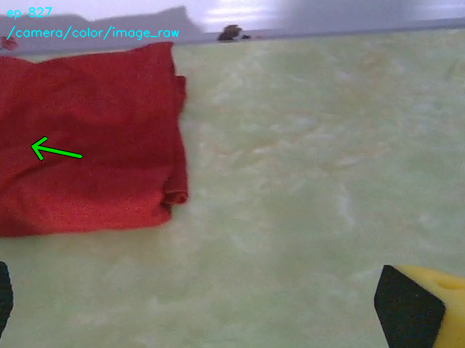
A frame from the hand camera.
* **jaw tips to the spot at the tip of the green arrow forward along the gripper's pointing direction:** 17.5 cm
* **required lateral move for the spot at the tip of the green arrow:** Left
